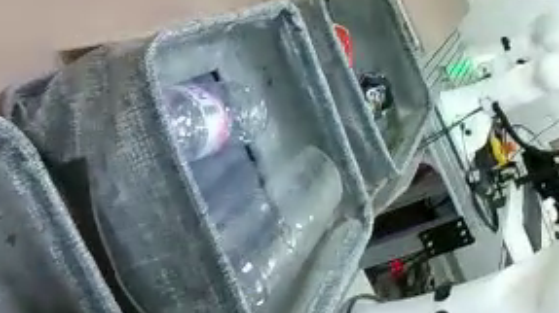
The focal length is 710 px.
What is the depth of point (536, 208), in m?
2.371
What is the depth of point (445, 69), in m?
2.172
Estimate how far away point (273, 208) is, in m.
0.627
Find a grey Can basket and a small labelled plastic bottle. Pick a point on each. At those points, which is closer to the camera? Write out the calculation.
Grey Can basket: pixel (92, 115), depth: about 36.3 cm
Small labelled plastic bottle: pixel (209, 115), depth: about 58.9 cm
Compare the depths: 36.3 < 58.9
Closer: grey Can basket
